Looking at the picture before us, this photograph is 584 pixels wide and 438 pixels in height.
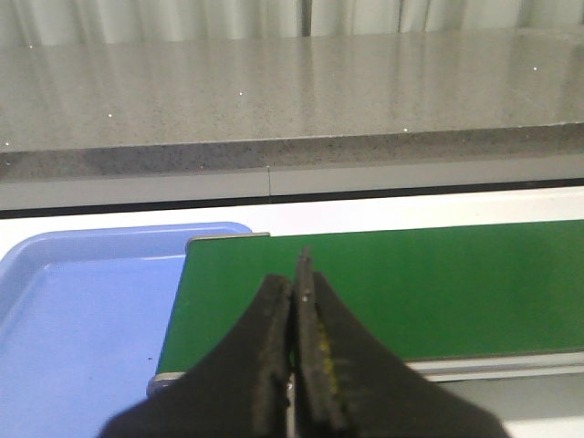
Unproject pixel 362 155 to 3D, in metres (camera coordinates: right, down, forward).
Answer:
(0.090, -0.056, 0.576)

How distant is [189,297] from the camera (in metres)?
0.361

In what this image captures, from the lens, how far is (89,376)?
0.374 metres

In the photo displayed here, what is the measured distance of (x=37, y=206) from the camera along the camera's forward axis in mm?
589

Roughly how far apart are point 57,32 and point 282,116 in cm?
69.7

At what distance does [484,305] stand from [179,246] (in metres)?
0.318

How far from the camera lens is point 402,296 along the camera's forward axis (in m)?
0.352

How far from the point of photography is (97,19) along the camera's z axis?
1.004 metres

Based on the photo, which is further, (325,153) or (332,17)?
(332,17)

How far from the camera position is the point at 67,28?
1.012m

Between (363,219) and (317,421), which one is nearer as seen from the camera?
(317,421)

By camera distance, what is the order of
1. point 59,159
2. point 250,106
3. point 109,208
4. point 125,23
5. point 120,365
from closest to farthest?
point 120,365 < point 59,159 < point 109,208 < point 250,106 < point 125,23

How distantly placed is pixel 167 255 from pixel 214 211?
105mm

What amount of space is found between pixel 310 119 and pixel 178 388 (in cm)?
56.5

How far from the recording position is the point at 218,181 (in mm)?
586

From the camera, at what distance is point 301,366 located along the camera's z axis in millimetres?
81

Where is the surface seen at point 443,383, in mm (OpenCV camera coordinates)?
(114, 140, 341)

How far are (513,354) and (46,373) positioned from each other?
364 millimetres

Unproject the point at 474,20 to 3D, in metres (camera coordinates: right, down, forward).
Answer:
(0.430, -0.420, 1.065)

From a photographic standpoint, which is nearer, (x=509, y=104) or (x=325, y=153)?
(x=325, y=153)

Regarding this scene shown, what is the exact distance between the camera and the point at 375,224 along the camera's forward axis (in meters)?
0.553

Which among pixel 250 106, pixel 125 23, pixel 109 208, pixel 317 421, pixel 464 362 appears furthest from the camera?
pixel 125 23

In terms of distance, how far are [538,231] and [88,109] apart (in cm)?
60.9
